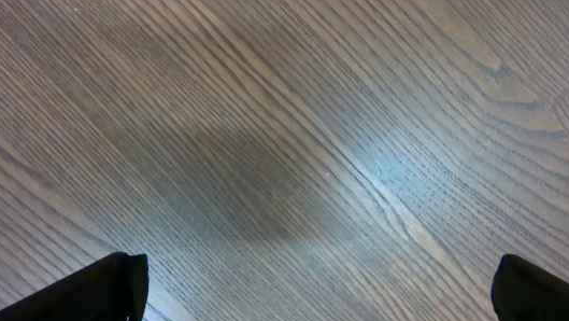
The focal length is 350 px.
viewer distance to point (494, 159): 10 inches
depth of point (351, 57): 9 inches
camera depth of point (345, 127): 10 inches
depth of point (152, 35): 9 inches
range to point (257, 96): 10 inches
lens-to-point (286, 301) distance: 10 inches
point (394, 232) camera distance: 10 inches
